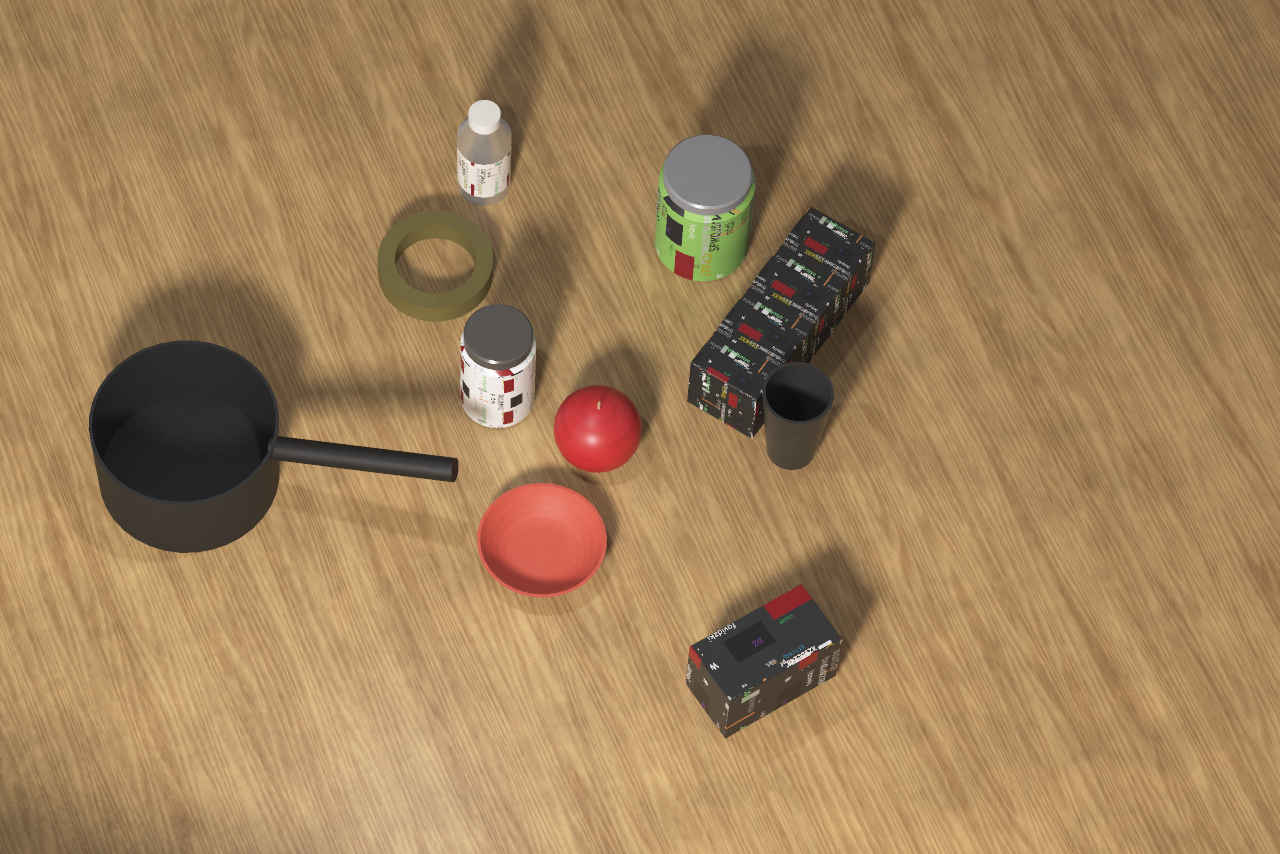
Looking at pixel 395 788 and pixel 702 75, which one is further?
pixel 702 75

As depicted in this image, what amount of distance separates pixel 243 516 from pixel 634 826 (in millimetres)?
454

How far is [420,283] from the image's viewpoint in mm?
4237

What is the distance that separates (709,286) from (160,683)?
0.651 metres

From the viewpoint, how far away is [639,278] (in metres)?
4.249

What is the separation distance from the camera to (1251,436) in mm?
4187

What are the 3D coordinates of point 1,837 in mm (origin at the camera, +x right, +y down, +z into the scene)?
(-557, 358, 3940)

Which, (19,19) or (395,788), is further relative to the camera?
(19,19)

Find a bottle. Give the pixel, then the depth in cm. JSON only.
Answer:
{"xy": [484, 155], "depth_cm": 421.0}

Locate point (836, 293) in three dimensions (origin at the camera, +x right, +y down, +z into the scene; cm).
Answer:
(18.1, -12.3, 416.4)

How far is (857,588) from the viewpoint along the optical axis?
4.093 metres

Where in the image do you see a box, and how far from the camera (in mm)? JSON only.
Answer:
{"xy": [763, 661], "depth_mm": 3968}

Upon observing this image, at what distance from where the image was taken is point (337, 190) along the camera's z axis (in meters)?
4.285

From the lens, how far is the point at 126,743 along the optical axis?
3.989 meters

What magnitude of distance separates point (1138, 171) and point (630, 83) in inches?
19.50

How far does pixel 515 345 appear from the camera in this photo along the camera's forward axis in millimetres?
4069

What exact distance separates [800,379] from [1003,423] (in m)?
0.209

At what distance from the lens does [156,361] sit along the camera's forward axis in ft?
13.454
